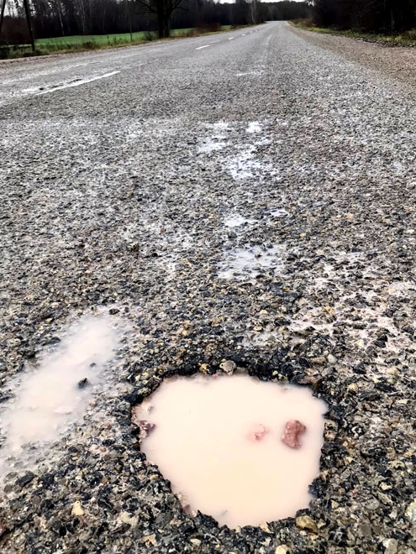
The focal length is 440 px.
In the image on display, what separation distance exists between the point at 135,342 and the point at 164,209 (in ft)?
3.89

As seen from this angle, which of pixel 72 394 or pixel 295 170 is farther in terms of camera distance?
pixel 295 170

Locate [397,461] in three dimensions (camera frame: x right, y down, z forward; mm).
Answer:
(425, 415, 990)

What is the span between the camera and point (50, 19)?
60596 mm

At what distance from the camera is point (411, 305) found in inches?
60.1

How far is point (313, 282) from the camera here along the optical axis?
170cm

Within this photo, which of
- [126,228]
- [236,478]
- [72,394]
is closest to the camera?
[236,478]

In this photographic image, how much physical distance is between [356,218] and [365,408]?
1282mm

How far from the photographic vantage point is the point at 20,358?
1402 millimetres

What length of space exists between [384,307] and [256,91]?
5.54 metres

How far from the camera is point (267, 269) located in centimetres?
182

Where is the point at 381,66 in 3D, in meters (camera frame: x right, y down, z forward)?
(3.48, -4.21, 8.84)

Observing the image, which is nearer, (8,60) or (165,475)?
(165,475)

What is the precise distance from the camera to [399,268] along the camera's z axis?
68.6 inches

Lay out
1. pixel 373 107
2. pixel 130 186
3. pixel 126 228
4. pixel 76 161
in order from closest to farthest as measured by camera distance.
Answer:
pixel 126 228 → pixel 130 186 → pixel 76 161 → pixel 373 107

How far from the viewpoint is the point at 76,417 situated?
118 cm

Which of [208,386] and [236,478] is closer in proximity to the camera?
[236,478]

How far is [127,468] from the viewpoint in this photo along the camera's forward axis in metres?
1.02

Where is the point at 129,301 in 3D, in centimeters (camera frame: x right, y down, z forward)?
(-30, 9, 166)

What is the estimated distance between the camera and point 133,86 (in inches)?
284

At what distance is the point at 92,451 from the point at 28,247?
4.28 ft

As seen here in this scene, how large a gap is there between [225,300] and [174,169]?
69.8 inches

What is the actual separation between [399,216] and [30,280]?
5.69ft
